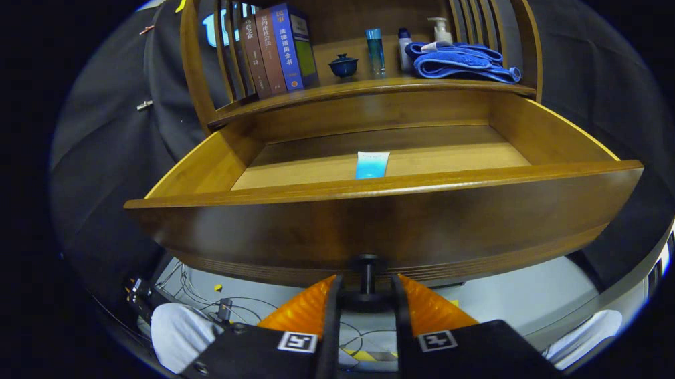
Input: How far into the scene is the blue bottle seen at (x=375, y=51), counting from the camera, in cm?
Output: Approximately 42.0 cm.
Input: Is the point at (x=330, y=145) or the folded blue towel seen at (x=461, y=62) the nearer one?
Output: That would be the folded blue towel seen at (x=461, y=62).
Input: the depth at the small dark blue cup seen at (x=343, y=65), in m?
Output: The small dark blue cup seen at (x=343, y=65) sits about 0.425 m away.
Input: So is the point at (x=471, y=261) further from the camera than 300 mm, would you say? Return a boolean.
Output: False
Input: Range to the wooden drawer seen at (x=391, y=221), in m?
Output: Somewhere near 0.110 m.
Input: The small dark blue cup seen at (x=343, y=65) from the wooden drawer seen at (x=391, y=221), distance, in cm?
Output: About 46.5 cm.
